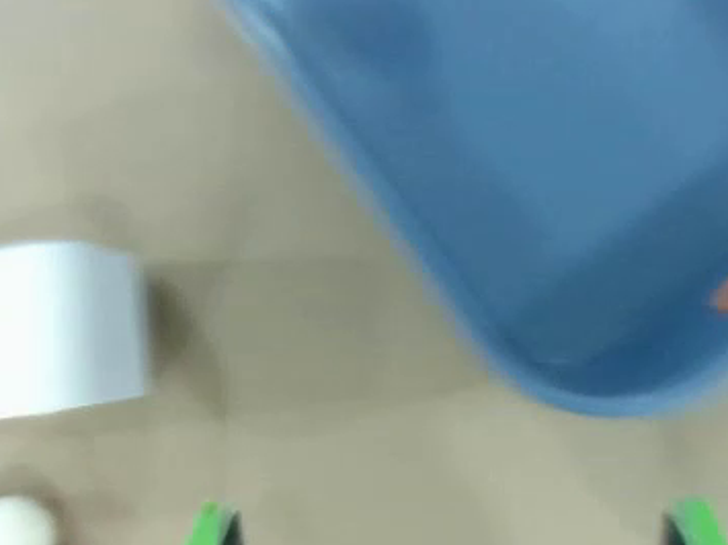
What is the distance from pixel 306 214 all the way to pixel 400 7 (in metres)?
0.08

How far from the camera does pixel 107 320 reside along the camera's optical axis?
0.21 metres

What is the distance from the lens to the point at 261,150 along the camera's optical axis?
260 mm

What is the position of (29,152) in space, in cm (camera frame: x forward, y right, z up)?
(27.3, -13.3, 4.8)

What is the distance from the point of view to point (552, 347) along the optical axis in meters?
0.23

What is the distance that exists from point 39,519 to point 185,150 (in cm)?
14.1

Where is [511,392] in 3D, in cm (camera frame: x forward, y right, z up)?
(23.9, 4.8, -3.9)

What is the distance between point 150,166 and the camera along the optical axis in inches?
10.43

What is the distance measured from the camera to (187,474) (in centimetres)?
24.7

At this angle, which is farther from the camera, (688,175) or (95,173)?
(95,173)

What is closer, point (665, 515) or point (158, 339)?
point (665, 515)

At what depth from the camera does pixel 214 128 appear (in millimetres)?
264

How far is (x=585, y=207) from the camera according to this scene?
237mm

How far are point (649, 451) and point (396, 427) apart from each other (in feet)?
0.28

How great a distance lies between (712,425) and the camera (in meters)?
0.23

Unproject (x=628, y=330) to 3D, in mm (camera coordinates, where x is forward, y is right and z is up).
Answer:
(230, 86, -18)

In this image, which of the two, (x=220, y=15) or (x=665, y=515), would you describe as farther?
(x=220, y=15)

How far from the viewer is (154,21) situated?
27.4 centimetres

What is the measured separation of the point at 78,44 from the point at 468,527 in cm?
23.6

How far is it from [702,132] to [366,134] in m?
0.12

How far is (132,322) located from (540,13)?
0.568 feet
